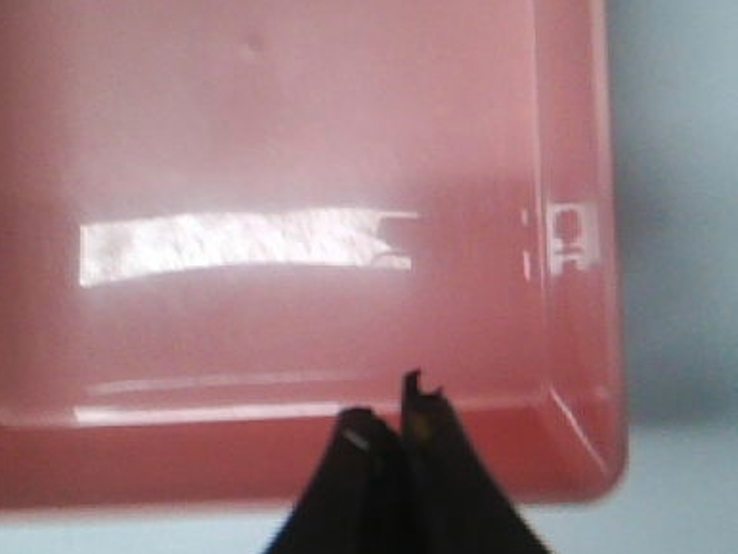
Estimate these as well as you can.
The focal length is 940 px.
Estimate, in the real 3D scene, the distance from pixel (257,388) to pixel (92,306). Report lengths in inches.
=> About 2.8 in
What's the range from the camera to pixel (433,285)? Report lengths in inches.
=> About 14.1 in
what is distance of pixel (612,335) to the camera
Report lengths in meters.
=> About 0.267 m
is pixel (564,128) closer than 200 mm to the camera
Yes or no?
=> No
